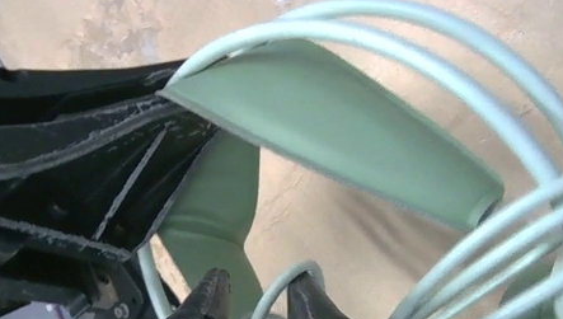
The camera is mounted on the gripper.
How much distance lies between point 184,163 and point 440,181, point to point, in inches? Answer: 4 in
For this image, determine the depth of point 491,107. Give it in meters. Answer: 0.14 m
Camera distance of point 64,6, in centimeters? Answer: 48 cm
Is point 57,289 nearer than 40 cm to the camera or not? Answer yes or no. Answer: yes
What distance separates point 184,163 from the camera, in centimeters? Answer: 21 cm
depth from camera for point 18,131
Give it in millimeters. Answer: 167 mm
